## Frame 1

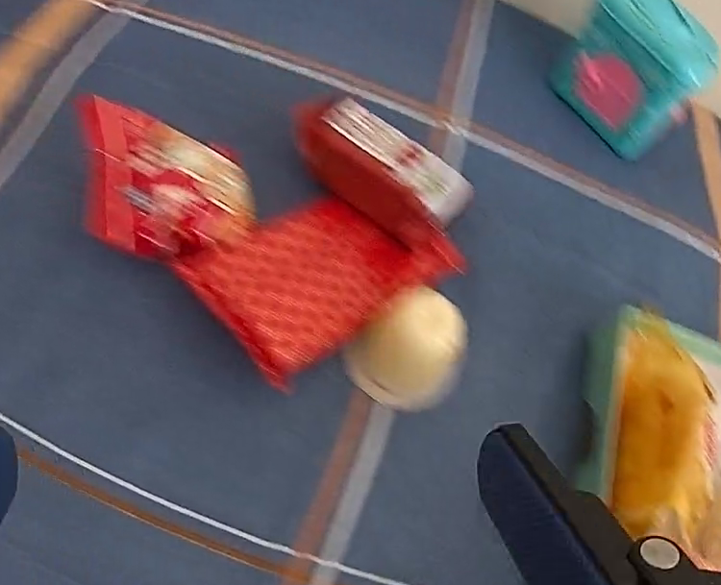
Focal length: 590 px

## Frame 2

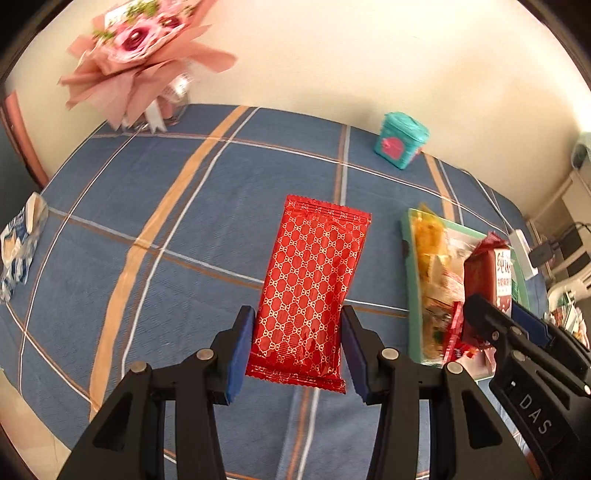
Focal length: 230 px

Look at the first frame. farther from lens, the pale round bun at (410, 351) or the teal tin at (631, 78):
the teal tin
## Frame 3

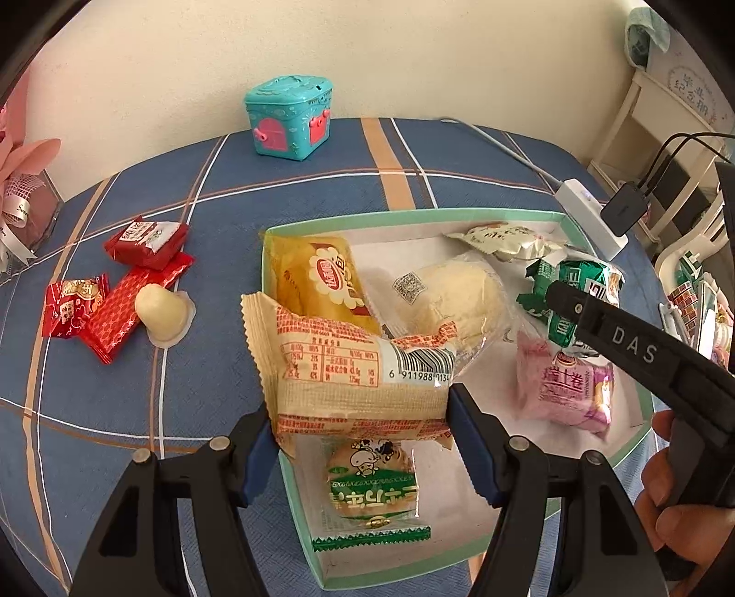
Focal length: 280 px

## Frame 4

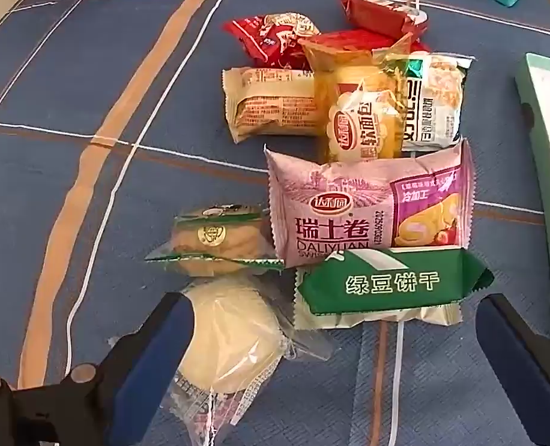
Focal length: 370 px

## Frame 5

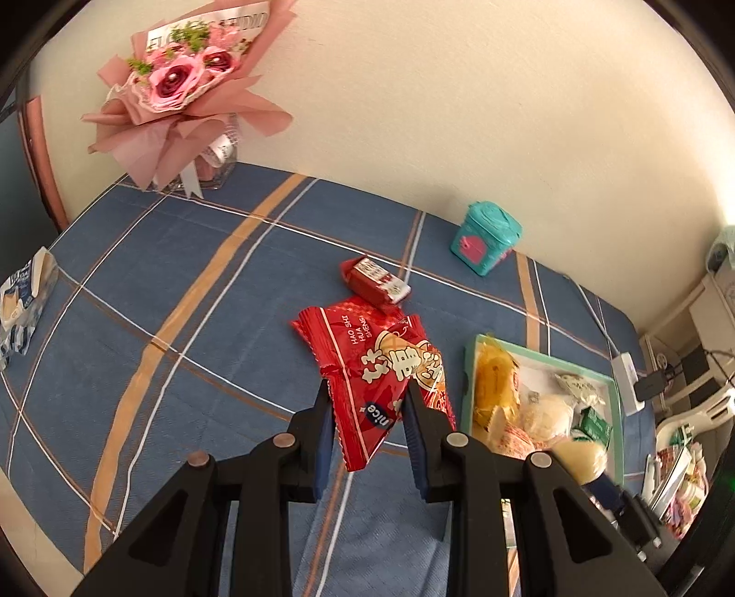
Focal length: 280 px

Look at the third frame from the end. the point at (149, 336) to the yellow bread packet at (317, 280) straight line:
6.1 inches
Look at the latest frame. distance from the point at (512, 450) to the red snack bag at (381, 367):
7.5 inches
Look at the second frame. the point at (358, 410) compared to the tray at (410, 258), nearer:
the point at (358, 410)
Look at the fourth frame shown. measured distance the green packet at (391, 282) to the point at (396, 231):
1.1 inches
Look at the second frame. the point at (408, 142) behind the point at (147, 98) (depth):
3.5 inches
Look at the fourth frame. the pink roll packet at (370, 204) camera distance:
6.2 inches
